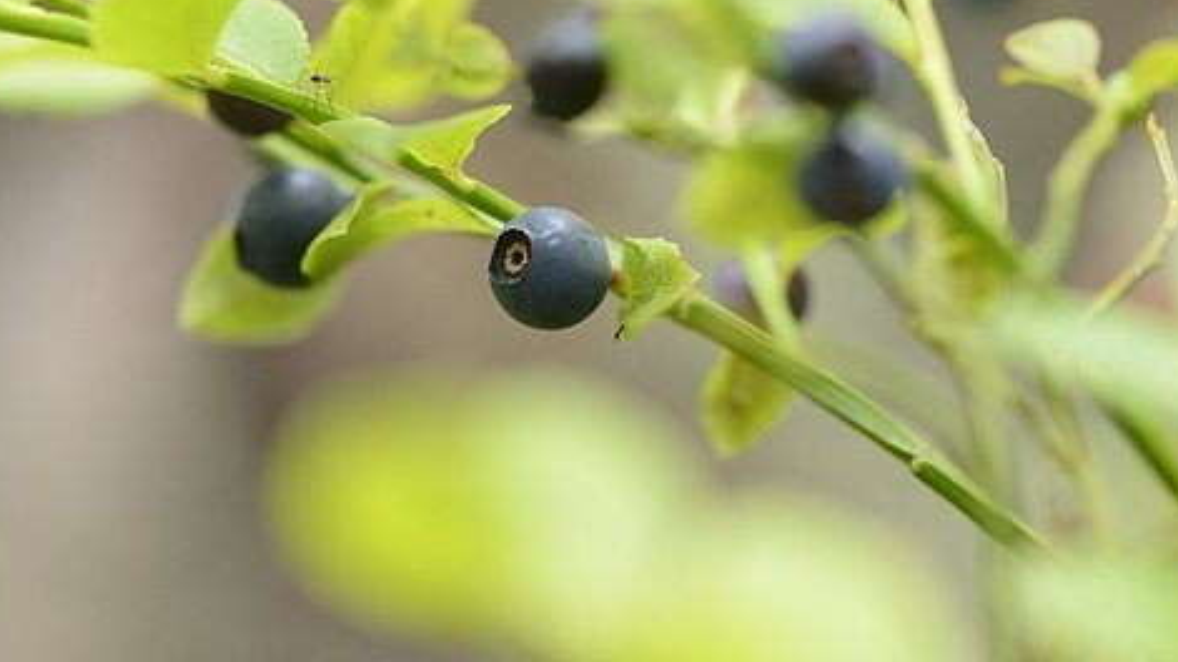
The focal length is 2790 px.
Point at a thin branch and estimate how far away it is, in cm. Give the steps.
Pixel: (1164, 226)
Opposite edges: (1099, 314), (1166, 134)
Apparent size = √((1166 - 1099)² + (314 - 134)²) = 192 px
True size ≈ 1.2 cm
Depth = focal length · true size / apparent size = 2790 · 1.2 / 192 = 17.4 cm
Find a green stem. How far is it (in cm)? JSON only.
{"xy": [690, 309], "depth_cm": 17.1}
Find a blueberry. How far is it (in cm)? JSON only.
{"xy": [550, 269], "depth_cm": 17.1}
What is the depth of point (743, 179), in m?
0.178
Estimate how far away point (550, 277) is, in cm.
17.1
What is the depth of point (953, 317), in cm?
19.7
